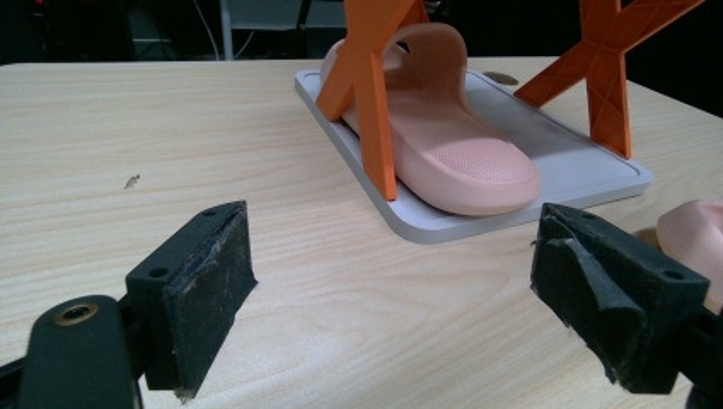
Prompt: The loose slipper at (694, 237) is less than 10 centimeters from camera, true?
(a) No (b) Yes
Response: a

